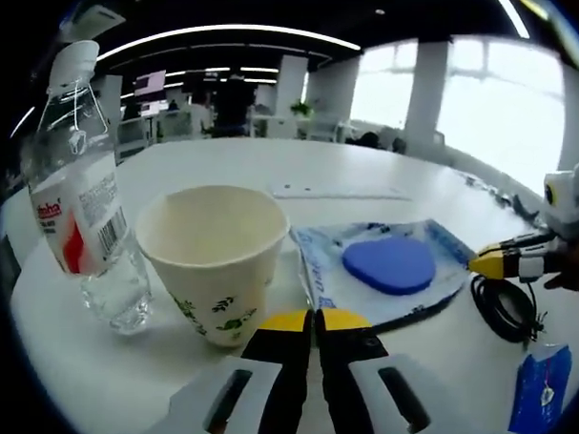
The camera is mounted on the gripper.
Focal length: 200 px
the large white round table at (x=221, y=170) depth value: 39.7 centimetres.
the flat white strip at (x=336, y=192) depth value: 34.1 centimetres.
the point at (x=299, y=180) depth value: 37.1 centimetres.
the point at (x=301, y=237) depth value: 18.6 centimetres.
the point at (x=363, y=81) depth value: 330.6 centimetres.
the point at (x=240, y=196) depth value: 10.9 centimetres.
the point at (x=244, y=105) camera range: 213.9 centimetres.
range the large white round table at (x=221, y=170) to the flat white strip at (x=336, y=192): 23.5 centimetres.
